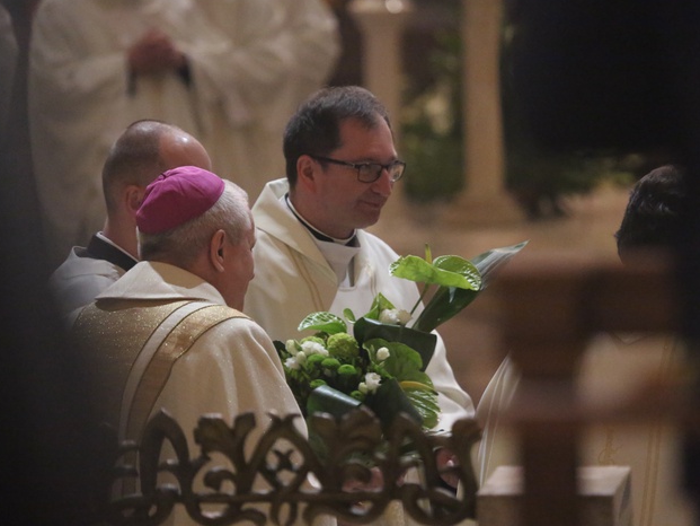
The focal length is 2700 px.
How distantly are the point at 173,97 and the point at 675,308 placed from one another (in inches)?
488

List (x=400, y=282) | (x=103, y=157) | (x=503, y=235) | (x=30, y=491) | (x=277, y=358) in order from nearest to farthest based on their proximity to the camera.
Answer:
(x=30, y=491) → (x=277, y=358) → (x=400, y=282) → (x=103, y=157) → (x=503, y=235)

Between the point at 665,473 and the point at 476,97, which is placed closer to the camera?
the point at 665,473

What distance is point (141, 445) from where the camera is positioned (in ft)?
16.6

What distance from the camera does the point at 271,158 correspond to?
53.7 ft

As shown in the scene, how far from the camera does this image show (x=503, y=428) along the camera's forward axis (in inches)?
143

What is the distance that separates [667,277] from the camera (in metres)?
3.20

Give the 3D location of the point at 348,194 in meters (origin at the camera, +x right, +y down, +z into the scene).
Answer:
(0.00, -0.23, 9.13)

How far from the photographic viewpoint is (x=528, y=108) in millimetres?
3366

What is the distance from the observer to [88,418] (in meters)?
4.48

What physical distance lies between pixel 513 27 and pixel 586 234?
1901cm

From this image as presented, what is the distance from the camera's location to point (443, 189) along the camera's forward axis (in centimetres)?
2392

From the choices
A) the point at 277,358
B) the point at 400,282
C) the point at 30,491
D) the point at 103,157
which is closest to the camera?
the point at 30,491

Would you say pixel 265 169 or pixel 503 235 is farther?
pixel 503 235

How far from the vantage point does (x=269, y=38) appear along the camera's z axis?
1640 centimetres

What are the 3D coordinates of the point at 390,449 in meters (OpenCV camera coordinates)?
(0.07, 0.33, 4.82)

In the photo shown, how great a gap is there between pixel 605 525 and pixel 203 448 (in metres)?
0.78

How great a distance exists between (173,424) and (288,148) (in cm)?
458

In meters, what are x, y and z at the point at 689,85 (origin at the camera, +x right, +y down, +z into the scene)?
(0.41, -0.21, 3.23)

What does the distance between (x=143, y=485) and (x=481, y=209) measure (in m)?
17.9

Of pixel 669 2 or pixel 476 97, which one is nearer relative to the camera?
pixel 669 2

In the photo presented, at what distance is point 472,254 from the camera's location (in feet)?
70.2

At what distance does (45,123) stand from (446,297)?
7.92 metres
